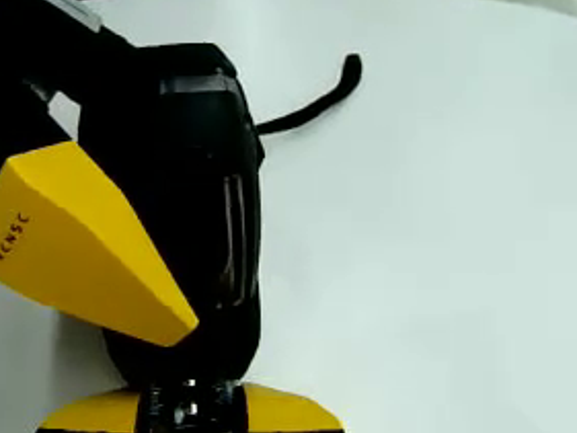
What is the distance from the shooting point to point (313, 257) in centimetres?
17.8

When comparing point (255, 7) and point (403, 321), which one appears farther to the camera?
point (255, 7)

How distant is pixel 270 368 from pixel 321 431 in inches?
2.35

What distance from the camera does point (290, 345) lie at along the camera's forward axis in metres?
0.150

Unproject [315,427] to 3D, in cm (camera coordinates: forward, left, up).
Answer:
(8.8, -0.8, -4.6)

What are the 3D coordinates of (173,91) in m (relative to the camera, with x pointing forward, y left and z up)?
(0.099, 0.027, 0.030)

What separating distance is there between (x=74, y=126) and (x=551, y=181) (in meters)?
0.291

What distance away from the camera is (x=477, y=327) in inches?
6.35

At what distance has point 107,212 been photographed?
76 mm

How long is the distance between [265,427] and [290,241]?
0.332 ft

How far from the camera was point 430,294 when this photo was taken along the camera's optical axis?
0.171m

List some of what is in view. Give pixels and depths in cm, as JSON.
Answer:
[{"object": "black tape measure", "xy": [183, 173], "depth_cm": 9.4}]

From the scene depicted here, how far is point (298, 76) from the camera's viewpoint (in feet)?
0.901

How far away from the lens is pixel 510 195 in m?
0.216

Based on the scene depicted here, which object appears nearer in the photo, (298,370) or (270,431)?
(270,431)

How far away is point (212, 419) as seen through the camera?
0.119m

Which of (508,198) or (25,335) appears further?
(508,198)

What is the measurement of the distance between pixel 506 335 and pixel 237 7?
0.337 m
